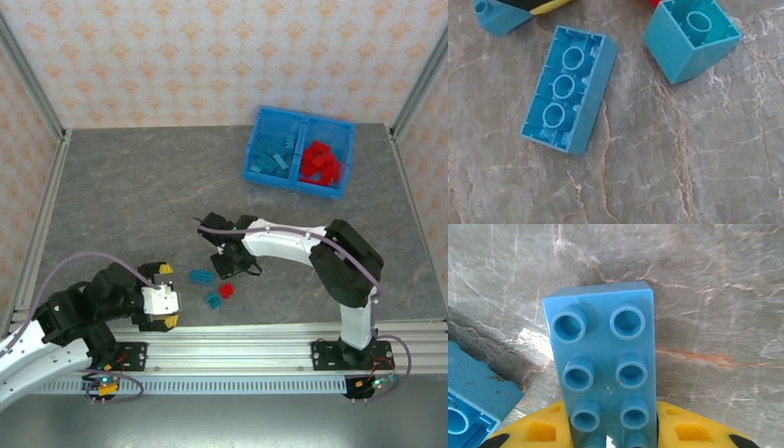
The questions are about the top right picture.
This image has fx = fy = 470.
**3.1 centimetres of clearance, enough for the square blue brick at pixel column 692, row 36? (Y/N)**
N

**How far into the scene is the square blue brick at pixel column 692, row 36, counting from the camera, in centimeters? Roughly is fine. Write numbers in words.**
Twenty-three centimetres

